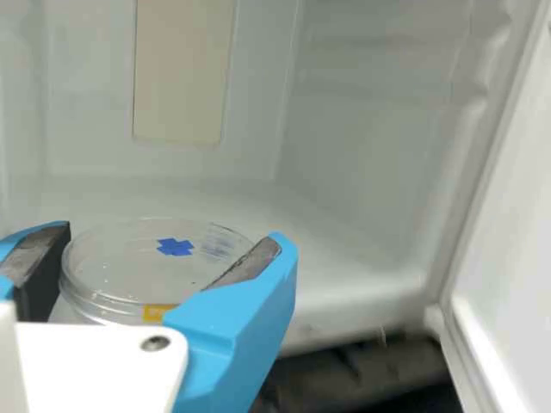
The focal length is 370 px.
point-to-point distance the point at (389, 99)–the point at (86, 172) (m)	0.33
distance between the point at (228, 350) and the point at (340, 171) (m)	0.33
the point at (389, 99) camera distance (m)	0.33
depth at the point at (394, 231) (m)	0.32
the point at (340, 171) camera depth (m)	0.39
